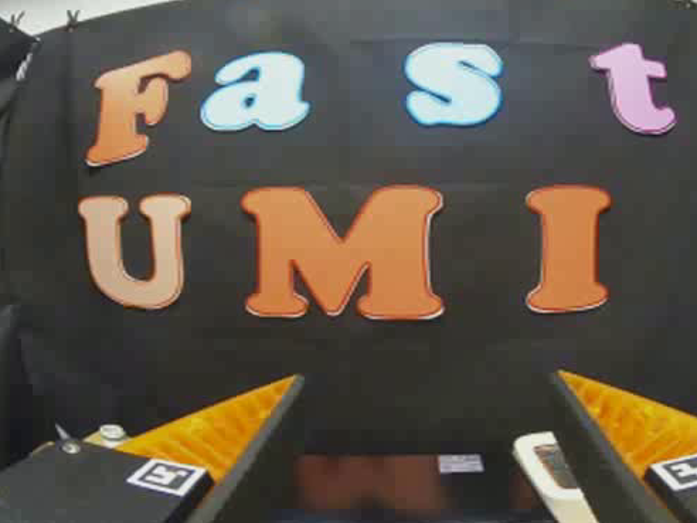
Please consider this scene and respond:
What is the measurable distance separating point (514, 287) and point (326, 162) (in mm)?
409

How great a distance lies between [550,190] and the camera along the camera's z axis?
74.2 centimetres

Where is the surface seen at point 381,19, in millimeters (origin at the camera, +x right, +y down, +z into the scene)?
(46, -532, 780)

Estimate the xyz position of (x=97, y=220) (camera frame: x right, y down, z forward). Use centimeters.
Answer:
(-52.0, -8.1, 84.7)

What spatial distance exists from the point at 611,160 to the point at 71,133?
1.117 metres

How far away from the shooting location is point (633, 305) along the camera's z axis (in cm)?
73.0

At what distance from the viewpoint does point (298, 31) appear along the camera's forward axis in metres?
0.799

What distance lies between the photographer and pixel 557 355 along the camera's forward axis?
29.41 inches

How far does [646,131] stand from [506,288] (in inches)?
17.72

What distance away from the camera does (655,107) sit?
71.4cm

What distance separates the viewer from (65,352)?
2.855ft

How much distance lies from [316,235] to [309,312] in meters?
0.151

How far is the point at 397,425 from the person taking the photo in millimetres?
785

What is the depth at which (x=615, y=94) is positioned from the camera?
725 mm
